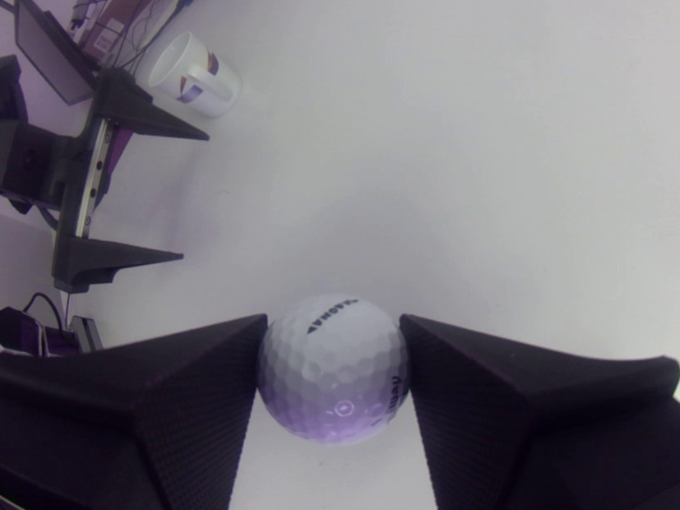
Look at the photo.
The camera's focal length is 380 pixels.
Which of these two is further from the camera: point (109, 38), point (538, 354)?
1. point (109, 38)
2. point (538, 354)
1

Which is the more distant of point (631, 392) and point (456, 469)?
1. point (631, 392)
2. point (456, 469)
2

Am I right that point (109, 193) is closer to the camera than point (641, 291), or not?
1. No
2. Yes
1

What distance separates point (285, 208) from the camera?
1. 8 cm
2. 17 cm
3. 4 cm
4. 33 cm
4

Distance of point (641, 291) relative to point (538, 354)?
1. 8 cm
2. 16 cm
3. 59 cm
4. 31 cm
2

